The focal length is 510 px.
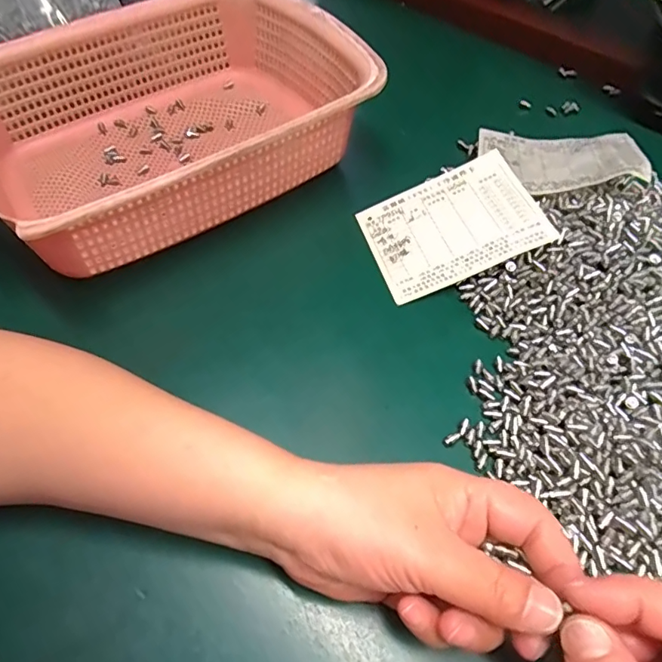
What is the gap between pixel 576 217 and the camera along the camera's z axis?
350 millimetres

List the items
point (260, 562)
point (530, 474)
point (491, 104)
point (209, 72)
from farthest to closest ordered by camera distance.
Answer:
point (491, 104) → point (209, 72) → point (530, 474) → point (260, 562)

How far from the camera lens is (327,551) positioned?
7.80 inches

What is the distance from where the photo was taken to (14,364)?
239 mm

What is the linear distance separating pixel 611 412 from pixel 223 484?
0.693ft

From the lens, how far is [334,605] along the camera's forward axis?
9.31 inches

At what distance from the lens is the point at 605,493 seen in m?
0.262

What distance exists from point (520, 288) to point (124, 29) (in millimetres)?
374

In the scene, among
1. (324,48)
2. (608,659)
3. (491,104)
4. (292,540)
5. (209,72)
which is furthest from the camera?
(491,104)

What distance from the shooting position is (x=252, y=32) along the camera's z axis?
1.475ft

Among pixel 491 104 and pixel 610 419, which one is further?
pixel 491 104

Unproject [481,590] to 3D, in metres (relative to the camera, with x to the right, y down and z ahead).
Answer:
(0.055, 0.095, 0.187)

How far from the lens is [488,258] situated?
0.337m

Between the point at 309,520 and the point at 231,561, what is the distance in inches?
2.71

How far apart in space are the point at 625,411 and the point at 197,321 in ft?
0.857

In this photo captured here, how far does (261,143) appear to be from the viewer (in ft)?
1.054

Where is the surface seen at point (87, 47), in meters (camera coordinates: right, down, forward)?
(-0.195, -0.226, 0.402)

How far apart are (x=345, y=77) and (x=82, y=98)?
0.228 meters

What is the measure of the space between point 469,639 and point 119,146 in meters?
0.430

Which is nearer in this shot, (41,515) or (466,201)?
(41,515)

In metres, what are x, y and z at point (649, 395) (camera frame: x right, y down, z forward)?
(0.178, 0.037, 0.296)

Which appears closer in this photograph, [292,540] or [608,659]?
[608,659]

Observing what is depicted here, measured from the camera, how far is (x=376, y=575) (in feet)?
0.623
